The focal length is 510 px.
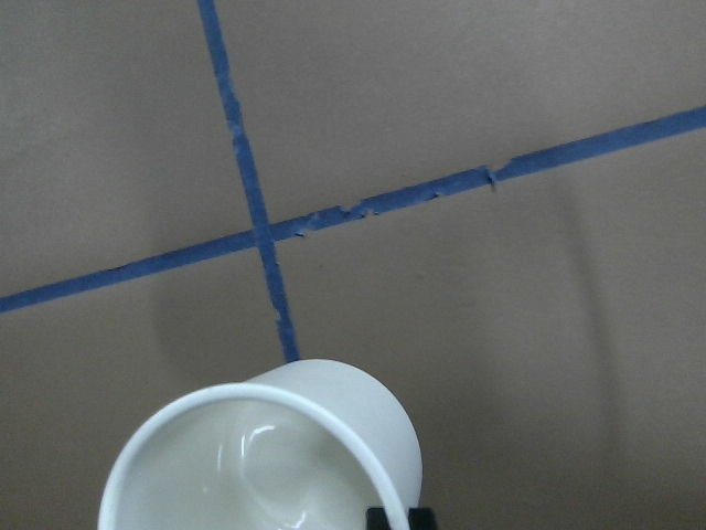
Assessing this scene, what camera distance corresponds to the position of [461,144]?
0.856 ft

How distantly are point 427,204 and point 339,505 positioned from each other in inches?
5.84

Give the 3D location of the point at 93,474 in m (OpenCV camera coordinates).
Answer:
(-0.159, 0.128, 0.309)

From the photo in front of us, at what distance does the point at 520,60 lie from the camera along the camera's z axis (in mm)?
255

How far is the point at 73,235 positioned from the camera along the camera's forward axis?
0.311 meters

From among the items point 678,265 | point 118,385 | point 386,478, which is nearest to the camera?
point 386,478

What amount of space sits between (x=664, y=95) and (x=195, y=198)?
0.247 meters

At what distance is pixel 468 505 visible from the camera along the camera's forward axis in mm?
261

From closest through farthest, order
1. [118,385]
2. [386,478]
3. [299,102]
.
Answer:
[386,478]
[299,102]
[118,385]

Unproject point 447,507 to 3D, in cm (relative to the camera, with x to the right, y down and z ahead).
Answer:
(4.8, 12.6, 26.3)

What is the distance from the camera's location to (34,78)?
0.316m

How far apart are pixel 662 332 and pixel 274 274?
0.197 metres

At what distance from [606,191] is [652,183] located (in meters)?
0.021

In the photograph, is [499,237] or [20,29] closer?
[499,237]

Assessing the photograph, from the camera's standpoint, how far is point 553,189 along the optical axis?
0.252 m

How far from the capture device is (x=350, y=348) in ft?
0.899

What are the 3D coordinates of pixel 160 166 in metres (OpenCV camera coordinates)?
(-0.113, -0.057, 0.297)

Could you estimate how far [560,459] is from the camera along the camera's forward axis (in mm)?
252

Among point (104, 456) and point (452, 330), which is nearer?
point (452, 330)

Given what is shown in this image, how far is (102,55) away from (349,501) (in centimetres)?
28.5

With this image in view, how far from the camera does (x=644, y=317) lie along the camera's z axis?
243 millimetres

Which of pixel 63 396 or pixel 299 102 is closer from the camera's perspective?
pixel 299 102

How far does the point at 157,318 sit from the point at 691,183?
28.8 centimetres
